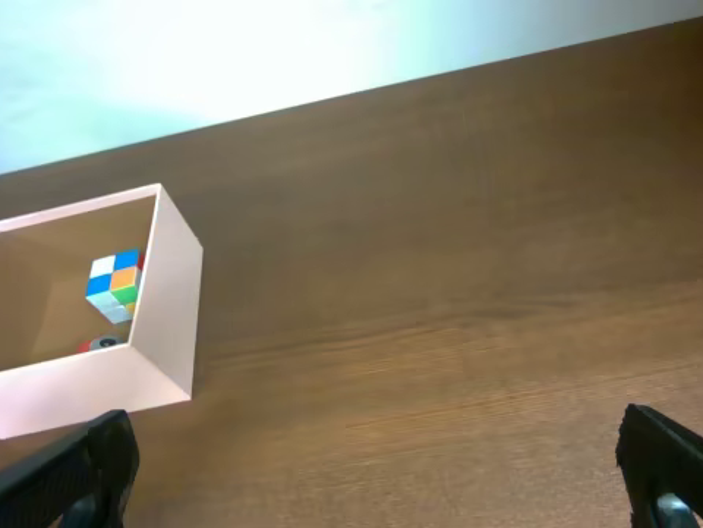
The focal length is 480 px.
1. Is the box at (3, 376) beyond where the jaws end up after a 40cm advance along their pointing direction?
No
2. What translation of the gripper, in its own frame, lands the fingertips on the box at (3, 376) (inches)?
Left by 10.8in; down by 6.1in; forward by 8.5in
